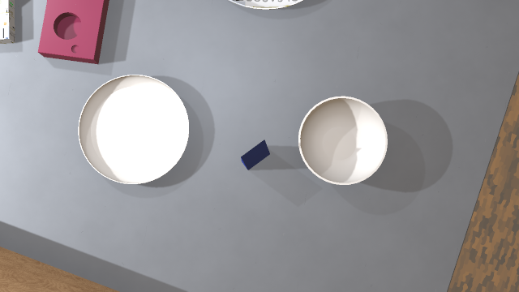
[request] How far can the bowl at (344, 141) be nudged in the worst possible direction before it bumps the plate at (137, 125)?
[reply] About 17.2 cm.
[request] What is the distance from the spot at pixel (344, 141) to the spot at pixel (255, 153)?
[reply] About 15.1 cm.
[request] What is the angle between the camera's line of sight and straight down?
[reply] About 7°.
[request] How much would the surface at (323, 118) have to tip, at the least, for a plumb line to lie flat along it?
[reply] About 51°.
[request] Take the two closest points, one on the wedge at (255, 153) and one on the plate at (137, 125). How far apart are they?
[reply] About 8.9 cm.
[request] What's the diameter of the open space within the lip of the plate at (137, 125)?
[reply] About 17.1 cm.
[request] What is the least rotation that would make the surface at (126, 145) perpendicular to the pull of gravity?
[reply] About 0°.
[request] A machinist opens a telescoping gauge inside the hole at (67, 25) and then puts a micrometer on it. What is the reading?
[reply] About 4.5 cm.
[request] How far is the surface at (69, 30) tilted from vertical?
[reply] About 90°.
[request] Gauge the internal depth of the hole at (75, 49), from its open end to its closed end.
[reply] About 0.3 cm.
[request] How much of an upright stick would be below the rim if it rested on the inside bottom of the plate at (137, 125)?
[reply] About 1.7 cm.
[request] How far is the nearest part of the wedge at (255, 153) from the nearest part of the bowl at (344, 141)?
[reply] About 4.8 cm.
